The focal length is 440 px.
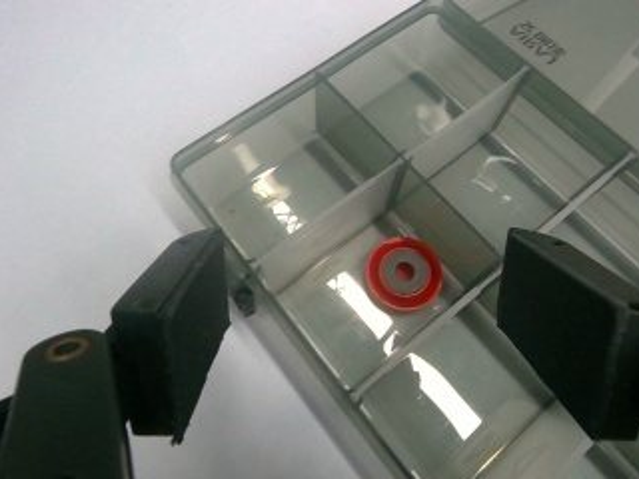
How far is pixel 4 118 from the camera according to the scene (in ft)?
0.664

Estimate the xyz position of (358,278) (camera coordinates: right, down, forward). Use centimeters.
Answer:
(1.6, 1.6, 17.3)

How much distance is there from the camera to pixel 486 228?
7.12 inches

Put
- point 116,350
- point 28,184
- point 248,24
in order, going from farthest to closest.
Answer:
point 248,24, point 28,184, point 116,350

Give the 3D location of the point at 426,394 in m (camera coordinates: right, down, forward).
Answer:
(0.039, 0.056, 0.158)

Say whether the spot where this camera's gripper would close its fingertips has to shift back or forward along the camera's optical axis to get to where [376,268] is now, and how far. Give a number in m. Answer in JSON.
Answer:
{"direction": "forward", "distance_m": 0.055}

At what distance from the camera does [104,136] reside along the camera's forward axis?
19.9 cm

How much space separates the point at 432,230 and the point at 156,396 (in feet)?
0.388

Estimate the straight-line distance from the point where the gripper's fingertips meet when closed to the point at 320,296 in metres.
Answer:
0.061

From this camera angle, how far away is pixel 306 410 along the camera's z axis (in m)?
0.157

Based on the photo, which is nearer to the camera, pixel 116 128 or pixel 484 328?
pixel 484 328

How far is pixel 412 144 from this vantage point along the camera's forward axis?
19.7 cm

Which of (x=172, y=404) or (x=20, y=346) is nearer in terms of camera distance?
(x=172, y=404)

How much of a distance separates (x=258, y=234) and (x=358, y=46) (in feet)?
0.276

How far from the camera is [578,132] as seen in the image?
0.162m

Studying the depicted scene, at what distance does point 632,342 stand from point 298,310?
0.387 feet

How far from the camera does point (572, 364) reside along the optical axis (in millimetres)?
76

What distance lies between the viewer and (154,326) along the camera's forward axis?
66 millimetres

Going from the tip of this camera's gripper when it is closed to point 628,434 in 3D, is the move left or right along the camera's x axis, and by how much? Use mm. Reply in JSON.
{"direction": "right", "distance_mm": 41}

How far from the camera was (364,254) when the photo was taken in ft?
0.579

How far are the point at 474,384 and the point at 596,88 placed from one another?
0.154m

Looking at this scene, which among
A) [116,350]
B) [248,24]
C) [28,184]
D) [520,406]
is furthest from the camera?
[248,24]

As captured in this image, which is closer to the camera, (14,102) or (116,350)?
(116,350)

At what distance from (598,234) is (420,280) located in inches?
3.20

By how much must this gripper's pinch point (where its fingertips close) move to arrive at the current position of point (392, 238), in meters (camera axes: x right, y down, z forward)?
(0.019, -0.007, 0.059)

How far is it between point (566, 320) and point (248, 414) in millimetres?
116

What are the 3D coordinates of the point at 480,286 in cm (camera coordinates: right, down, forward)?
(4.9, 1.4, 13.1)
